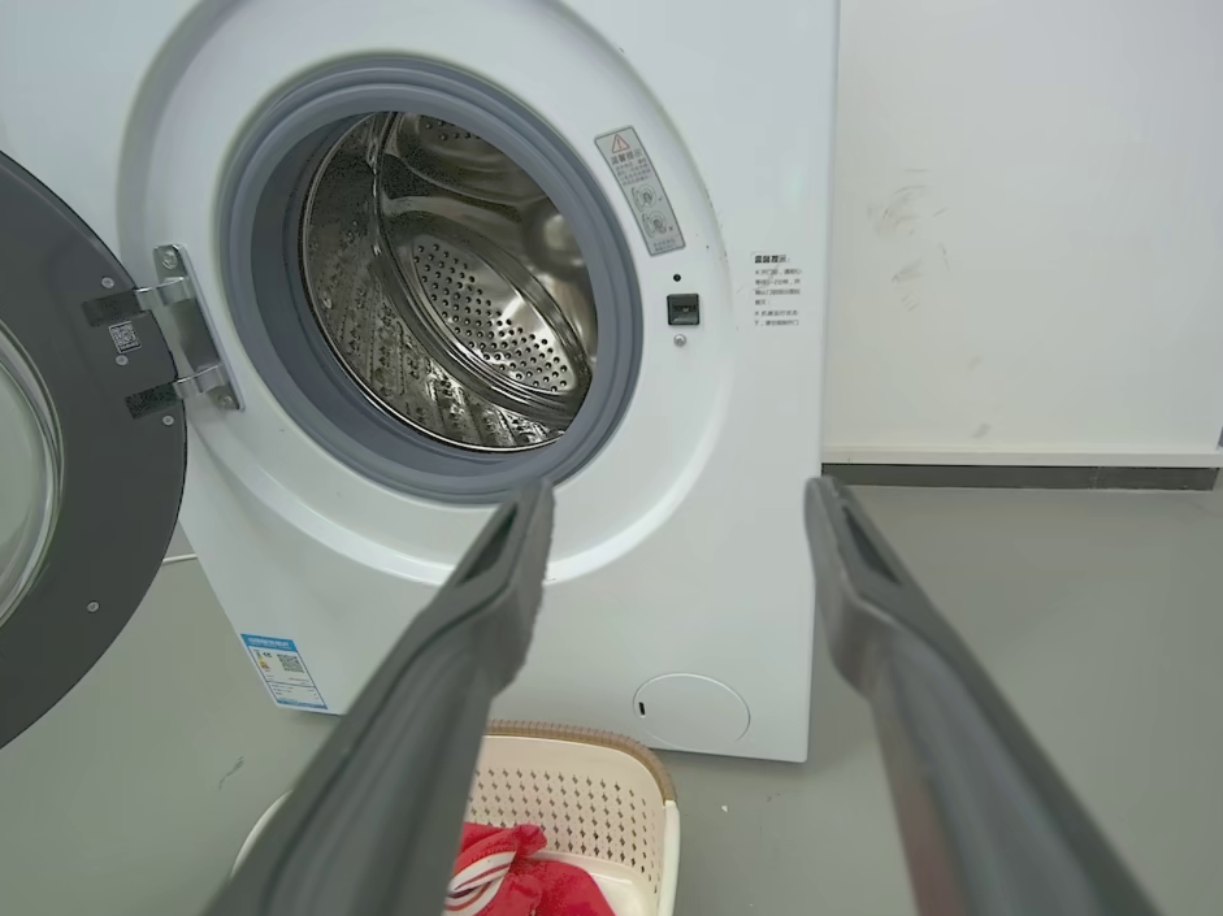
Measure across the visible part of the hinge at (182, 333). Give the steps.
Real size ≈ 11.8 cm
Edges: (153, 255), (206, 395)
Size in the image = sqrt((206 - 153)^2 + (395 - 255)^2) = 150 px
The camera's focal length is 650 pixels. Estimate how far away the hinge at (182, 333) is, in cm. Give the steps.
Distance = focal length * real size / size in the image = 650 * 11.8 / 150 = 51.1 cm
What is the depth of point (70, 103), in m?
0.449
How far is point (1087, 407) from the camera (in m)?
1.007
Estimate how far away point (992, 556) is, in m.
0.947
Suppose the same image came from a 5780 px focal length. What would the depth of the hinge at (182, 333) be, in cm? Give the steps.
Distance = focal length * real size / size in the image = 5780 * 11.8 / 150 = 454.7 cm
